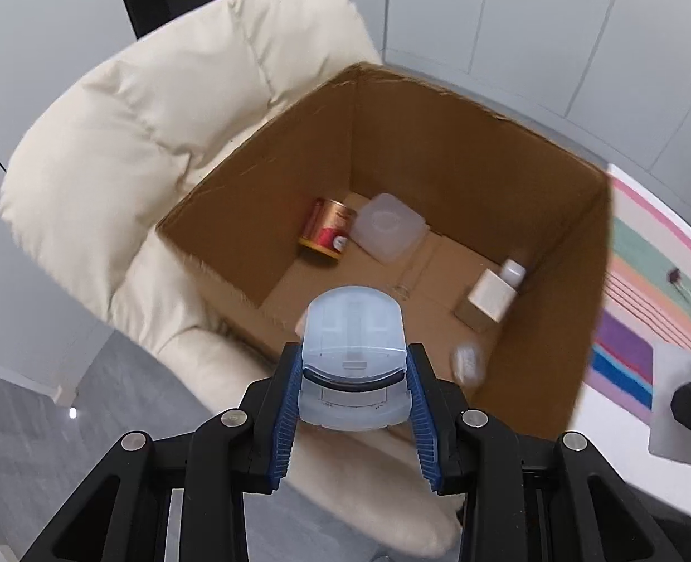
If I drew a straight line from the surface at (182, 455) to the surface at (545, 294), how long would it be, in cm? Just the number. 36.4
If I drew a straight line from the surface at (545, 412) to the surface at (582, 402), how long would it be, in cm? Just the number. 21.7
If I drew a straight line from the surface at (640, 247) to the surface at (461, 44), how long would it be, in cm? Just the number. 126.2
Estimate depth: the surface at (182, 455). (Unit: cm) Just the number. 6.7
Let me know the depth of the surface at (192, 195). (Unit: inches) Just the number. 9.1
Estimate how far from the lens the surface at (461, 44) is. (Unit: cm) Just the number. 120.6
